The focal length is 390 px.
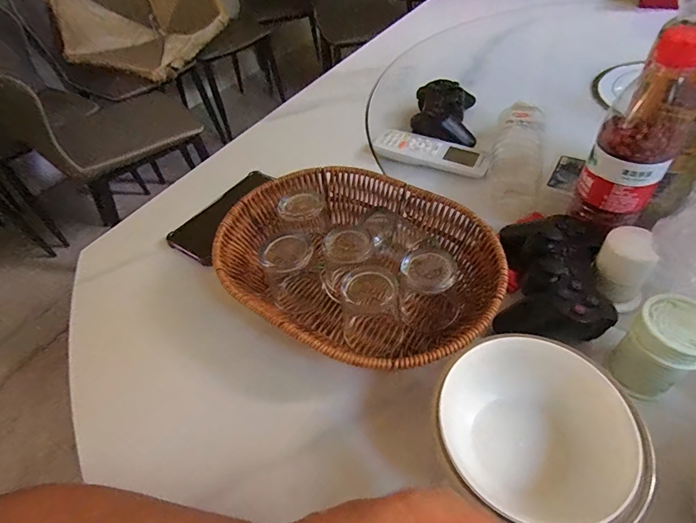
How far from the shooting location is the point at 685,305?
0.274 metres

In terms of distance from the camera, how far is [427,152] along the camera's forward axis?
0.539m

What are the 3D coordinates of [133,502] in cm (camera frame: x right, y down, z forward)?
(-13.4, 15.1, 25.0)

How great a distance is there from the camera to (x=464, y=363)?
0.267 meters

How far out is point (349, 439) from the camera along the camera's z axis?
303mm

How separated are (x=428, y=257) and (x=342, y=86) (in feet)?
1.835

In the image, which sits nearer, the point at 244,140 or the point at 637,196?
the point at 637,196

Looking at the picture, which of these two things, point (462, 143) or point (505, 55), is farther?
point (505, 55)

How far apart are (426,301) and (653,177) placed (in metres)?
0.224

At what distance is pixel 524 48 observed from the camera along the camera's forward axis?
78.5 centimetres

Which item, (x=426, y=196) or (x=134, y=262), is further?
(x=134, y=262)

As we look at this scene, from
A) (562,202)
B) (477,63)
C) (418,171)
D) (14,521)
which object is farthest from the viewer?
(477,63)

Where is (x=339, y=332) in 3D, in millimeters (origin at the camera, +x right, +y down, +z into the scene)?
(-8, 66, 367)

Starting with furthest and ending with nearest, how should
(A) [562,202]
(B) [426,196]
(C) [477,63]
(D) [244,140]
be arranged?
1. (C) [477,63]
2. (D) [244,140]
3. (A) [562,202]
4. (B) [426,196]

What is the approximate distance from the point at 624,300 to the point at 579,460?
0.505 feet

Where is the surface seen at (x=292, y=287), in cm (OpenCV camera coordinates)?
(-5.6, 2.7, 40.5)

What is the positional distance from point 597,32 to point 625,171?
0.669 meters

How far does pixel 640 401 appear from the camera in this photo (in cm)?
29.5

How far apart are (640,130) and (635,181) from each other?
4.2 cm

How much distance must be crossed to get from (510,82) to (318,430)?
0.682 metres

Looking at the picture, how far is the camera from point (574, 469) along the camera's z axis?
24.9cm

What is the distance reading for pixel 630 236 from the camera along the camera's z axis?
0.335 m

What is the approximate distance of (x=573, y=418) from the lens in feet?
0.889
